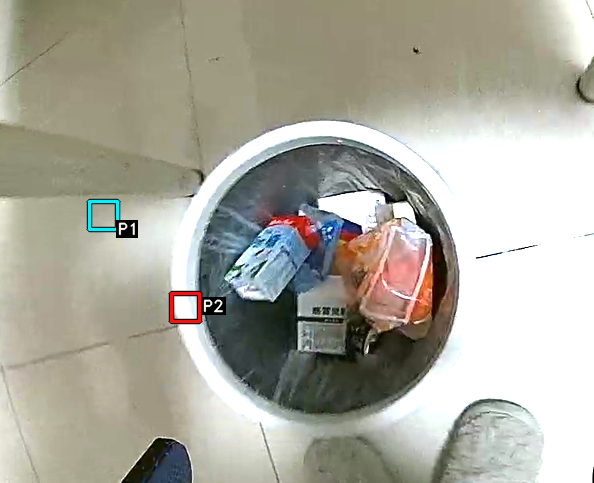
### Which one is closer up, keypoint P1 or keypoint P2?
Measured from the camera, the closer of keypoint P1 and keypoint P2 is keypoint P2.

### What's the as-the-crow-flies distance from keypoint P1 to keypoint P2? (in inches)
Keypoint P1 and keypoint P2 are 15.8 inches apart.

